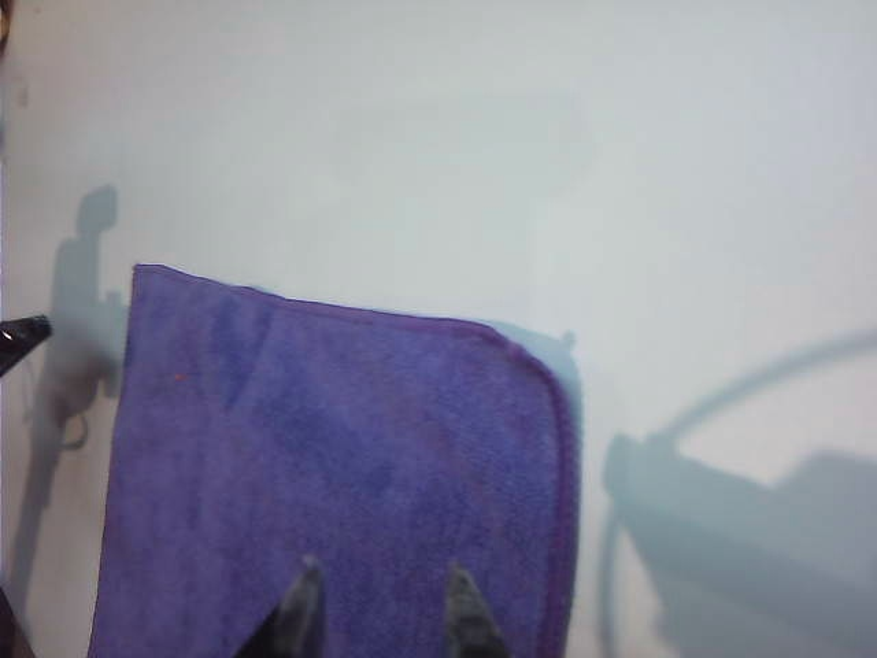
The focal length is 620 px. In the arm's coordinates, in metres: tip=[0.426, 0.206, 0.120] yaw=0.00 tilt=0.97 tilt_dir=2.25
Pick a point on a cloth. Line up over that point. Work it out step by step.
Cloth: pixel (391, 446)
Going straight down, the gripper lands at: (628, 518)
Offset right in the image: about -0.076 m
Offset up in the image: about 0.014 m
Image right, in the arm's axes = (cos(yaw), sin(yaw)) = (cos(0.00), sin(0.00)) = (1.000, 0.000)
Image up, in the arm's axes = (-sin(yaw), cos(yaw)) = (0.000, 1.000)
Move = offset right * image right + offset up * image up = -0.076 * (1.000, 0.000) + 0.014 * (0.000, 1.000) = (-0.076, 0.014) m
Target = tip + move = (0.426, 0.206) + (-0.076, 0.014) = (0.350, 0.220) m
Distance to move = sqrt((-0.076)^2 + 0.014^2) = 0.077 m
Lined up before moving (within 0.02 m)? 0.077 >= 0.02, so no
